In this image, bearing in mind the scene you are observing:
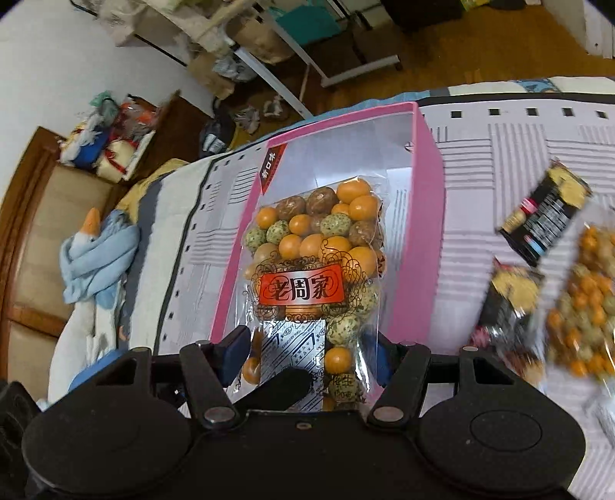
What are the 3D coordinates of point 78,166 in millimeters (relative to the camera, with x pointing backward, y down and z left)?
(-889, -429, 957)

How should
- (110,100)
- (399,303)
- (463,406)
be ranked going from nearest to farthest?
(463,406), (399,303), (110,100)

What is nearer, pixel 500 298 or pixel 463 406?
pixel 463 406

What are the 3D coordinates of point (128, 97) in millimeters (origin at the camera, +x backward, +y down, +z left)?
(-921, -741, 761)

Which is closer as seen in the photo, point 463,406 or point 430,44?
point 463,406

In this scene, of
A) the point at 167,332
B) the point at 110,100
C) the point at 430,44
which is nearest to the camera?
the point at 167,332

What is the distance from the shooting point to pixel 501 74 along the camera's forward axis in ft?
2.141

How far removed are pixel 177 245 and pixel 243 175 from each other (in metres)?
0.253

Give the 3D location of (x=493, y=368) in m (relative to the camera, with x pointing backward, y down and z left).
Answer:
(-0.070, 0.031, -0.058)

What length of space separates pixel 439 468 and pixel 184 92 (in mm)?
1882

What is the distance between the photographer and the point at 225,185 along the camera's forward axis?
57.7 cm

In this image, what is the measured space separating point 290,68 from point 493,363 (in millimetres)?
1637

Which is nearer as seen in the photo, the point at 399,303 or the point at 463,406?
the point at 463,406

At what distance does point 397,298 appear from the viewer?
185 mm

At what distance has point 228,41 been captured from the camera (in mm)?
639

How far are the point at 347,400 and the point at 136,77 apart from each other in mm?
1785

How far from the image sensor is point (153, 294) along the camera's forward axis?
66.9 centimetres

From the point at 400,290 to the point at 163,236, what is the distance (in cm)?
70.9

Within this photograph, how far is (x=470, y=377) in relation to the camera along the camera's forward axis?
66 mm

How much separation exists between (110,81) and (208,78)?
577 mm

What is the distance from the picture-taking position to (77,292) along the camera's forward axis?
737mm

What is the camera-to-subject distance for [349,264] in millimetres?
109

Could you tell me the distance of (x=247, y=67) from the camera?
1241mm
